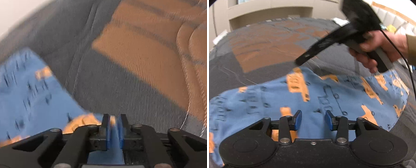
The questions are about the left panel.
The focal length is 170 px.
depth of the mattress at (x=180, y=56) (inches):
8.6
closest between the surface at (x=194, y=113) and the surface at (x=144, y=25):
surface at (x=194, y=113)
3D dist the surface at (x=194, y=113) to the mattress at (x=180, y=56) (inches):
3.5
the surface at (x=94, y=30) camera depth (inches):
12.8
the surface at (x=32, y=105) depth (inches):
9.0
distance the surface at (x=4, y=94) to the surface at (x=144, y=25) (inches):
11.1
the surface at (x=4, y=94) camera range (inches):
10.7
